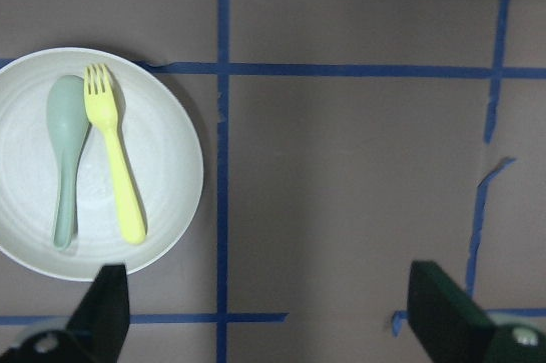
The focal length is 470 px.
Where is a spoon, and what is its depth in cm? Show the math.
Pixel: (68, 125)
Opposite edges: (65, 76), (73, 232)
Size in the image = √((73 − 65)² + (232 − 76)²) = 156 px
Real size ≈ 14.0 cm
Depth = focal length × real size / size in the image = 470 × 14.0 / 156 = 42.2 cm
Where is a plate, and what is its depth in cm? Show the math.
Pixel: (6, 163)
Opposite edges: (79, 48), (79, 280)
Size in the image = 280 − 48 = 232 px
Real size ≈ 20.2 cm
Depth = focal length × real size / size in the image = 470 × 20.2 / 232 = 40.9 cm
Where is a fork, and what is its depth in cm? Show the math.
Pixel: (101, 110)
Opposite edges: (91, 65), (134, 243)
Size in the image = √((134 − 91)² + (243 − 65)²) = 183 px
Real size ≈ 15.6 cm
Depth = focal length × real size / size in the image = 470 × 15.6 / 183 = 40.1 cm
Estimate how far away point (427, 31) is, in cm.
39.9
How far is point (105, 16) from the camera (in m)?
0.386
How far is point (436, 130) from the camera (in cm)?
41.9
